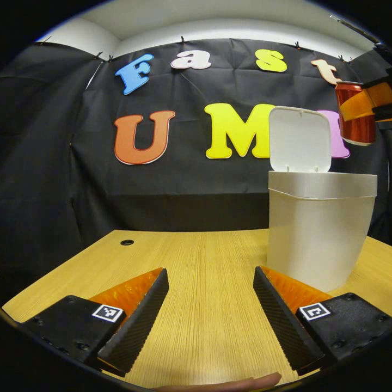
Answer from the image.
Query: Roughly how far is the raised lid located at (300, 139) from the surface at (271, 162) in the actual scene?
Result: 10.5 centimetres
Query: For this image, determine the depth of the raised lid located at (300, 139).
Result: 34.2 centimetres
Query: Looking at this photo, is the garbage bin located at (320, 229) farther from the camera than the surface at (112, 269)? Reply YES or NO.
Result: NO
